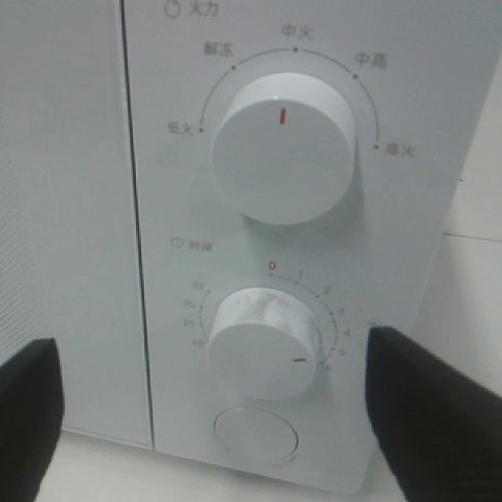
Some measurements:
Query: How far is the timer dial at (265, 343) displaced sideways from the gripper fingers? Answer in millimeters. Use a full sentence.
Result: The off-center distance of the timer dial at (265, 343) from the gripper centerline is 19 mm to the right.
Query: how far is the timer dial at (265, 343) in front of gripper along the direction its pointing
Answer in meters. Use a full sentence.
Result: Along the tool axis, the timer dial at (265, 343) sits beyond the tool tip by 0.040 m.
